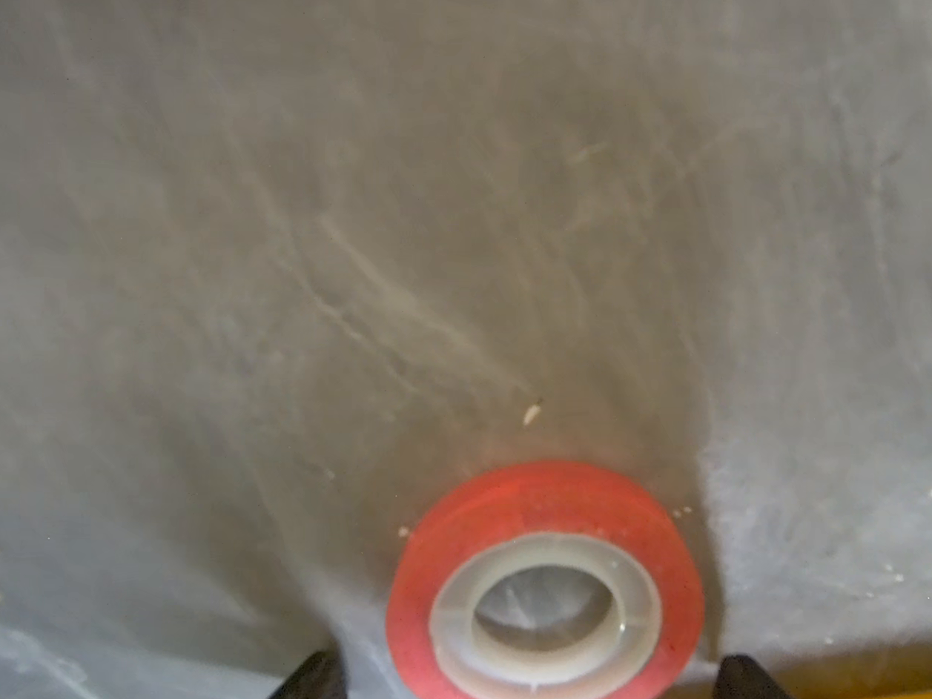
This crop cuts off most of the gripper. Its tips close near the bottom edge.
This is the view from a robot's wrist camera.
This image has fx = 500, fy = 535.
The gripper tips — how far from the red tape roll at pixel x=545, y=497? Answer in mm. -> Around 40 millimetres, I'd say.
